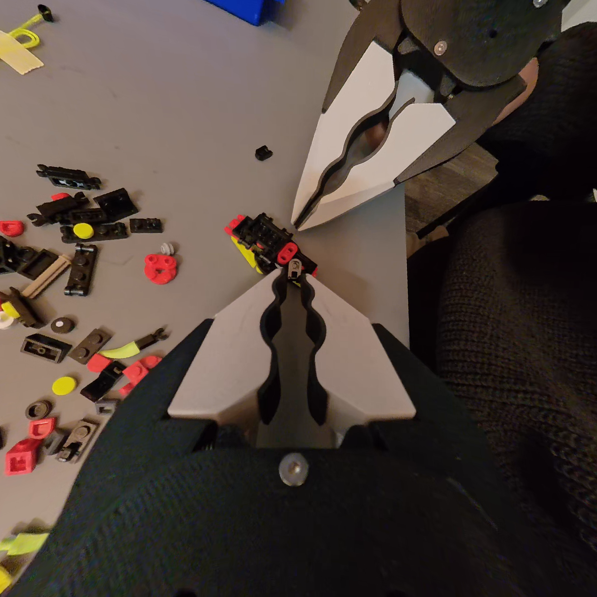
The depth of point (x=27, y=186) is 13.5 cm.
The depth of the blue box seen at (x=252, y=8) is 22.5 cm.
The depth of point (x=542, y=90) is 20.3 cm.
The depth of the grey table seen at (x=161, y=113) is 17.6 cm.
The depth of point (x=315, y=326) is 10.4 cm.
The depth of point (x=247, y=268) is 16.6 cm.
